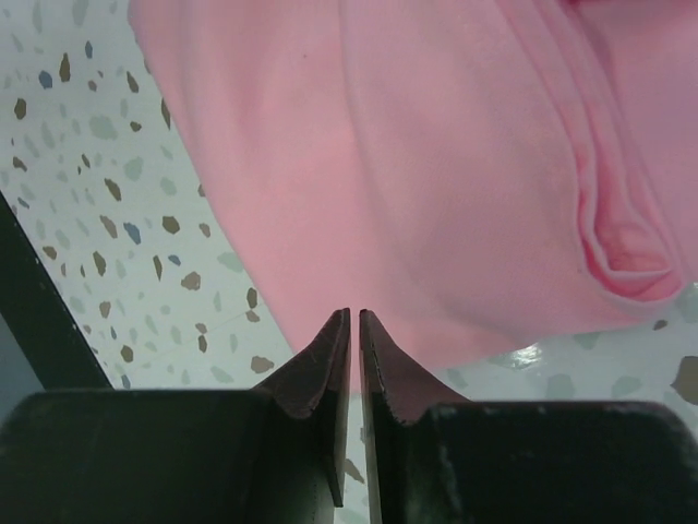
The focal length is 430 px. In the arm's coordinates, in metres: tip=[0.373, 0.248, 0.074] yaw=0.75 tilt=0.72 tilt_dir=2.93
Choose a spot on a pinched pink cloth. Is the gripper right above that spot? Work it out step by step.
Pinched pink cloth: at (469, 169)
Going straight down, the gripper lands at: (390, 290)
Offset right in the image: about 0.029 m
Offset up in the image: about 0.050 m
Image right, in the arm's axes = (cos(yaw), sin(yaw)) = (cos(0.75), sin(0.75)) = (0.732, 0.682)
Image up, in the arm's axes = (-sin(yaw), cos(yaw)) = (-0.682, 0.732)
Move = offset right * image right + offset up * image up = 0.029 * (0.732, 0.682) + 0.050 * (-0.682, 0.732) = (-0.013, 0.056) m
Target = tip + move = (0.373, 0.248) + (-0.013, 0.056) = (0.360, 0.304) m
Distance to move = sqrt((-0.013)^2 + 0.056^2) = 0.057 m
Lined up (within 0.02 m)? 0.057 >= 0.02, so no
